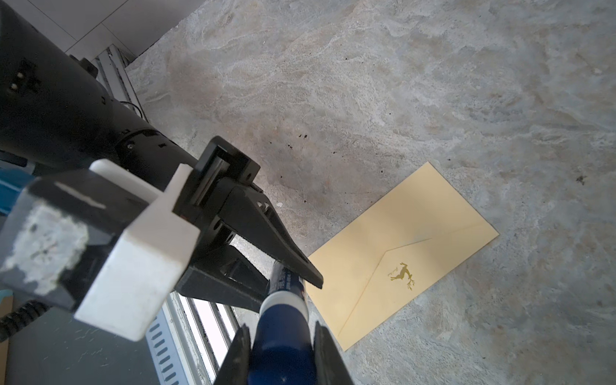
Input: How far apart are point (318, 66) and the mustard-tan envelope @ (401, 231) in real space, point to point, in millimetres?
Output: approx 267 millimetres
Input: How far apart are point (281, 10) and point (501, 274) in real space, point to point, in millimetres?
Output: approx 489 millimetres
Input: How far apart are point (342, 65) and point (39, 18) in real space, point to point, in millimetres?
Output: approx 541 millimetres
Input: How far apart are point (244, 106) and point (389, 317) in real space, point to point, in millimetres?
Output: approx 356 millimetres
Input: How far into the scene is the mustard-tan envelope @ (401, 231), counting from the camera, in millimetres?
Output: About 322 millimetres.
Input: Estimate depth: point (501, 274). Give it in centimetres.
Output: Point (501, 274) sits about 29.8 centimetres away.
